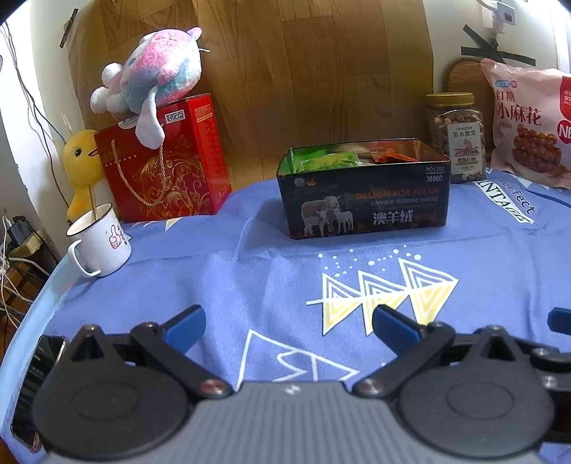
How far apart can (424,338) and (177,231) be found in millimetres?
368

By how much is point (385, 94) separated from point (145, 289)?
0.48 m

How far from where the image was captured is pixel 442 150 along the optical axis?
365 mm

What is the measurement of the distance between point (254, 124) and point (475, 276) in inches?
16.58

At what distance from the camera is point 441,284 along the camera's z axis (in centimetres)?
21.6

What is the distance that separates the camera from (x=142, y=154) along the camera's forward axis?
1.164ft

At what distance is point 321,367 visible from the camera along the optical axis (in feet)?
0.58

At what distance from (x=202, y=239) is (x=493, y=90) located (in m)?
0.58

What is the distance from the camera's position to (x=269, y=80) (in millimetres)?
393

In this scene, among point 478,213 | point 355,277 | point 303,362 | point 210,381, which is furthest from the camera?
point 478,213

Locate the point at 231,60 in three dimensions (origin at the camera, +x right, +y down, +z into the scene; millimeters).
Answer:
(-105, -320, 370)

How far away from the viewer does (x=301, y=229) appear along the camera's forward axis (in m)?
0.31

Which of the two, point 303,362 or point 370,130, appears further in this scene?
point 370,130

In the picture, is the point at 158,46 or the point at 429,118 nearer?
the point at 158,46

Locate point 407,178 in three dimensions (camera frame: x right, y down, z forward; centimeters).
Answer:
(12.2, -7.0, 25.9)

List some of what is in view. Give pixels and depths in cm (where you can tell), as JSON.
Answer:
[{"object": "pink snack bag", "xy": [527, 129]}, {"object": "dark tin box", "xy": [364, 199], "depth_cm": 27.8}, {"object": "nut jar", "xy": [459, 137], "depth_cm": 33.4}, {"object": "blue cloth", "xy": [249, 256], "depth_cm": 29.7}, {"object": "plush toy", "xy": [153, 71], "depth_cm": 26.7}, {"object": "red gift box", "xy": [164, 167], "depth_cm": 36.9}]

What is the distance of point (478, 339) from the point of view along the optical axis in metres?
0.07

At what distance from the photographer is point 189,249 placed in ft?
1.07
